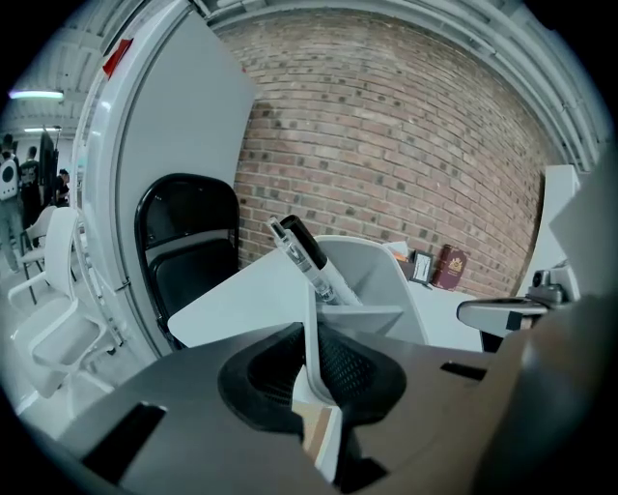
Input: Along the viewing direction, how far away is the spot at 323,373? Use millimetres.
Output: roughly 86 mm
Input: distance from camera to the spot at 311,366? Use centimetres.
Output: roughly 7.8 cm
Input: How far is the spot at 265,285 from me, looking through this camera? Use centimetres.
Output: roughly 35.6 cm
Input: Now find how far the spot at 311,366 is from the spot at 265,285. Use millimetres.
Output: roughly 301 mm
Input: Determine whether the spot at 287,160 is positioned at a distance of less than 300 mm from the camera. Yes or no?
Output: no
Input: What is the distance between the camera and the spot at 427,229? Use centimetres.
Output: roughly 59.8 cm
